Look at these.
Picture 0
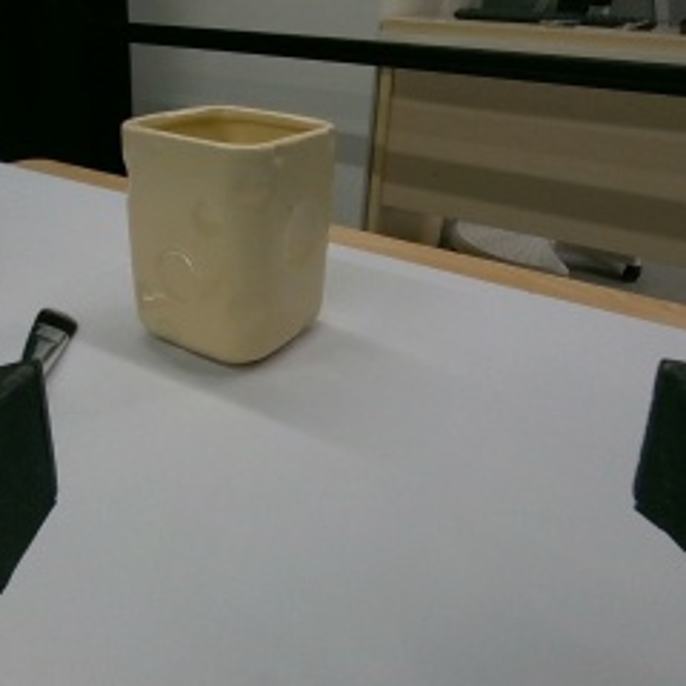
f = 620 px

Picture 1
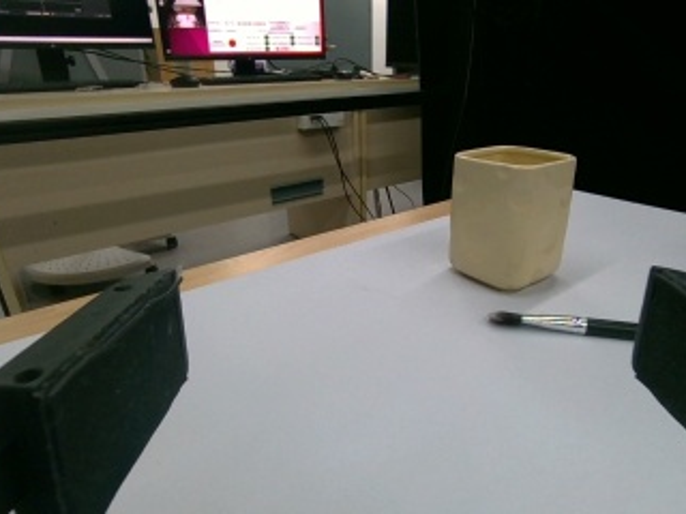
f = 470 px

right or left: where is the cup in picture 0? left
